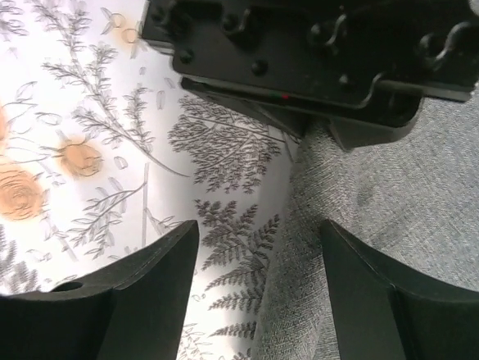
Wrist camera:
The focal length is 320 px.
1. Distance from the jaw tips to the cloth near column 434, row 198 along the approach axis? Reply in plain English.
Looking down the gripper's axis, the fingertips are behind the cloth near column 434, row 198 by 32mm.
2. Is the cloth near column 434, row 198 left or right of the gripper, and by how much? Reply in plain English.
Relative to the jaws, the side-to-side position of the cloth near column 434, row 198 is 100mm to the right.
